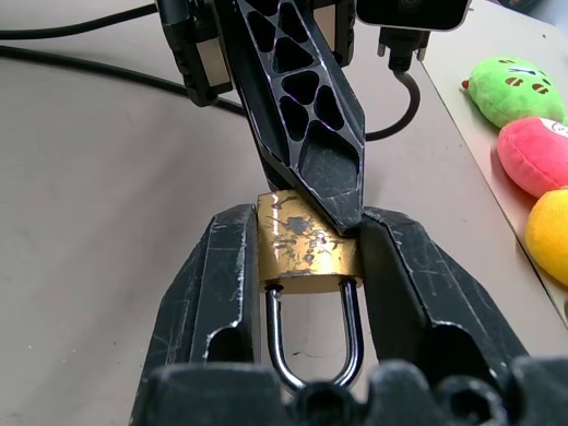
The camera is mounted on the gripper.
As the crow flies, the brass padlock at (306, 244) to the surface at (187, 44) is 0.073m.
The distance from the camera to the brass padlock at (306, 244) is 0.095m.
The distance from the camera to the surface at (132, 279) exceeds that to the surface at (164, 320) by 0.119m.
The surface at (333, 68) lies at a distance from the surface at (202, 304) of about 0.077m.
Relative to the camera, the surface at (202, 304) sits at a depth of 0.065m.
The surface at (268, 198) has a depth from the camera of 0.105m.
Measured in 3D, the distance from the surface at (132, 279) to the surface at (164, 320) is 0.128m.
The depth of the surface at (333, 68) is 0.115m.
